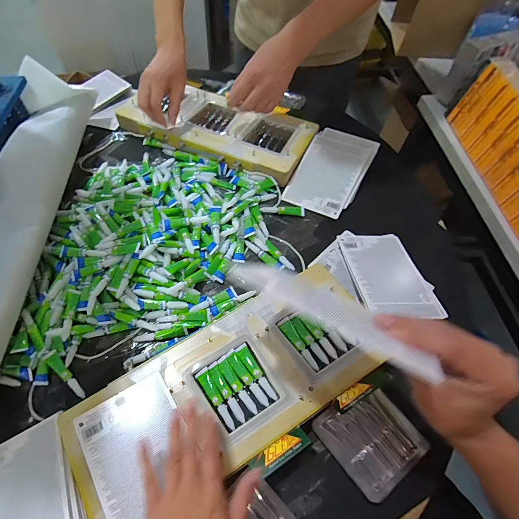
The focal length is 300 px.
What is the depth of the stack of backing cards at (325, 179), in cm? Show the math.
Edges: (349, 134), (310, 211)
Real size ≈ 17.0 cm
Size in pixels = sqrt((349 - 310)^2 + (211 - 134)^2) = 86 px
Depth = focal length * real size / size in pixels = 300 * 17.0 / 86 = 59.3 cm
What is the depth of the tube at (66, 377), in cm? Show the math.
Edges: (46, 354), (85, 397)
Real size ≈ 8.3 cm
Size in pixels = sqrt((85 - 46)^2 + (397 - 354)^2) = 58 px
Depth = focal length * real size / size in pixels = 300 * 8.3 / 58 = 42.9 cm
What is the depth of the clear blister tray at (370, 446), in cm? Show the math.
Edges: (331, 406), (396, 486)
Real size ≈ 12.9 cm
Size in pixels = sqrt((396 - 331)^2 + (486 - 406)^2) = 103 px
Depth = focal length * real size / size in pixels = 300 * 12.9 / 103 = 37.6 cm
